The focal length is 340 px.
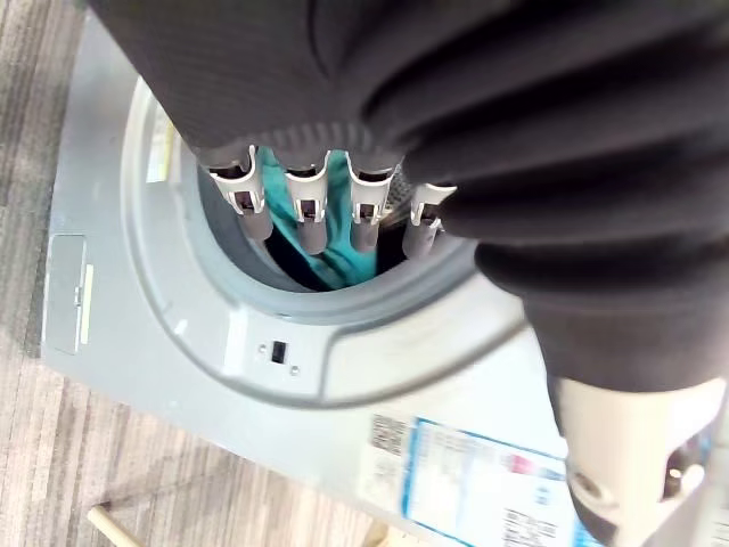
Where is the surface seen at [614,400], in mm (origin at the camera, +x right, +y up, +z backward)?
(58, -28, -84)

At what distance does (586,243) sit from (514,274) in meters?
0.014

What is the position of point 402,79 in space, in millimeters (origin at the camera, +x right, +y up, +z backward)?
(5, 36, -60)

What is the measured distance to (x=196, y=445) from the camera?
2.280 ft

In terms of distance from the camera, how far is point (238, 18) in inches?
2.36

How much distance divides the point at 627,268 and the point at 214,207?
312 millimetres

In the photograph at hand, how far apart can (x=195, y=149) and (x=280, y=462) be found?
22.7cm

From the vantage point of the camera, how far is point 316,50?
65 mm

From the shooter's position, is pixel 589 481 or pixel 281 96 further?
pixel 589 481

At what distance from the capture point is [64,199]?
17.30 inches

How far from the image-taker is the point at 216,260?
296mm

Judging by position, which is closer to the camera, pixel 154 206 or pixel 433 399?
pixel 433 399

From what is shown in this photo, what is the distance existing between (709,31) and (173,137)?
392 mm

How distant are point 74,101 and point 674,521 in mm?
684

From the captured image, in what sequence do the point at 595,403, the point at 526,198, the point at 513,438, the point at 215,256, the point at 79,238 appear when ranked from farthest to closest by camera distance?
the point at 79,238 → the point at 215,256 → the point at 513,438 → the point at 595,403 → the point at 526,198

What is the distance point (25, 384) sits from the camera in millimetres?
459

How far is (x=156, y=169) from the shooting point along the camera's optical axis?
0.345 meters

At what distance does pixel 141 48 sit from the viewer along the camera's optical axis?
6.7cm

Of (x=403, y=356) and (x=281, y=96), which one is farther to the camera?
(x=403, y=356)

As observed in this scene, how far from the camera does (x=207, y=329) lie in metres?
0.300

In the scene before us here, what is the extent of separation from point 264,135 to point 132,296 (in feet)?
1.144

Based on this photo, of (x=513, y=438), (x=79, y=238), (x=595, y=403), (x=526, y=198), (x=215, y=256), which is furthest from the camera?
(x=79, y=238)

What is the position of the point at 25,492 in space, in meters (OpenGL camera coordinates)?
(-0.482, -0.290, -0.470)
